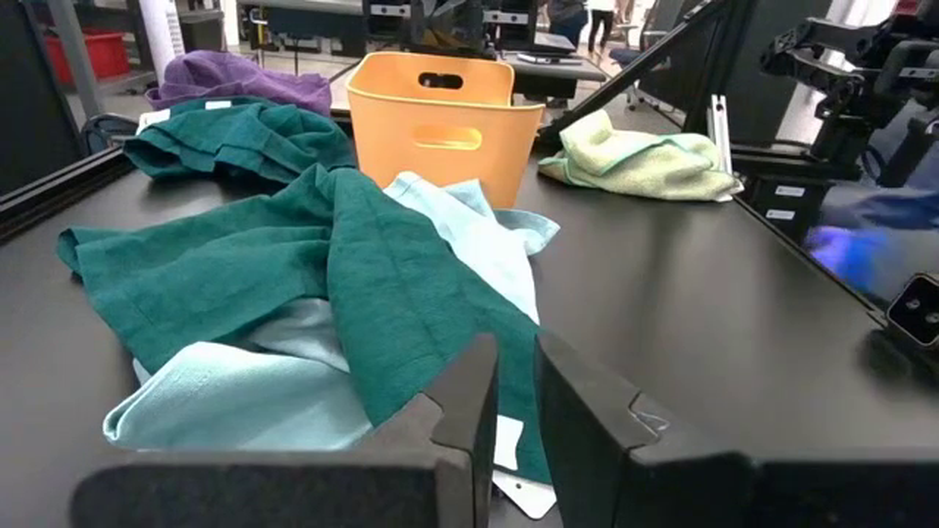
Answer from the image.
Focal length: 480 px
What lateral offset separates the yellow basket located at (442, 126) from the gripper's fingertips? -> left by 3.9 cm
Give the vertical distance between the gripper's pointing direction and the yellow basket located at (442, 126) in the hand-mounted camera view. -> up by 3.0 cm
Along the gripper's pointing direction, how far is the fingertip plane from the yellow basket located at (442, 126)? -> 34.0 cm
